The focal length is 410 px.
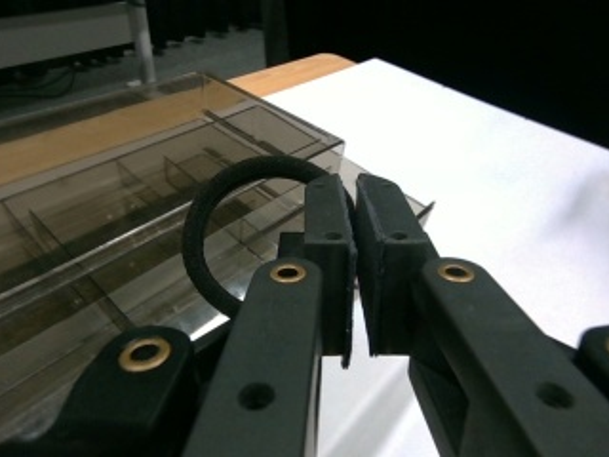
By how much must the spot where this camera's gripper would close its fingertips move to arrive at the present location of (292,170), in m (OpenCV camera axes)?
(-0.018, -0.020, 0.020)

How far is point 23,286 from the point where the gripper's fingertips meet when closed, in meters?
0.12

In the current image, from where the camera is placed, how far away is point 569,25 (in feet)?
2.66

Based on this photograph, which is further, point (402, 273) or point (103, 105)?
point (103, 105)

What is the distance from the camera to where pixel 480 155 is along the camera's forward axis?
0.47 meters

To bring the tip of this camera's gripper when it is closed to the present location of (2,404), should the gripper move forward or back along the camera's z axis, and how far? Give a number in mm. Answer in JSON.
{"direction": "forward", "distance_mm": 41}

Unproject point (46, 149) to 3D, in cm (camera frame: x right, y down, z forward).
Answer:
(-14.9, -4.6, 24.3)

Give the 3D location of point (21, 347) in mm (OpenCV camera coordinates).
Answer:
(-100, 42, 149)

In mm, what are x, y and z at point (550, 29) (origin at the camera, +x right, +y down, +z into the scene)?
(517, -417, 841)

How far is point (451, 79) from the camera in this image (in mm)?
1058

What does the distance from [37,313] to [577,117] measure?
3.343ft

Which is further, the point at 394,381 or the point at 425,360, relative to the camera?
the point at 394,381

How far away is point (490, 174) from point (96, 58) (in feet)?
7.08

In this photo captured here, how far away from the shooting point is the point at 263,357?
0.06 metres

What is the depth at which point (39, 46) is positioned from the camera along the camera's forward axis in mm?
1482

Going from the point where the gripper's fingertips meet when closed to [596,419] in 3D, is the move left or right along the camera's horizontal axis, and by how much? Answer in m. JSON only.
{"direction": "right", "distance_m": 0.019}

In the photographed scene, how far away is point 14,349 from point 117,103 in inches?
6.58

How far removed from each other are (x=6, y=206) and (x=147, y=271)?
0.404 ft

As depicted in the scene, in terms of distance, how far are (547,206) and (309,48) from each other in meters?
1.24

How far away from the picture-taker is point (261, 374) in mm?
54

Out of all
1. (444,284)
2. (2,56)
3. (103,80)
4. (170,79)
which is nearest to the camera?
(444,284)

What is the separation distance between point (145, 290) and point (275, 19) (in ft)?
5.12

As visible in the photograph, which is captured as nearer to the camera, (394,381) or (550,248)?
(394,381)

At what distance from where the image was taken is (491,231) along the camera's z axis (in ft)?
1.20

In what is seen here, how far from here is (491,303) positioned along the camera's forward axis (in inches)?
2.59

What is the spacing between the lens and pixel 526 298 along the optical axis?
12.23 inches

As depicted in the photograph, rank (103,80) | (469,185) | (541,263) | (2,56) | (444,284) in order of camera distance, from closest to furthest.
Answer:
(444,284)
(541,263)
(469,185)
(2,56)
(103,80)
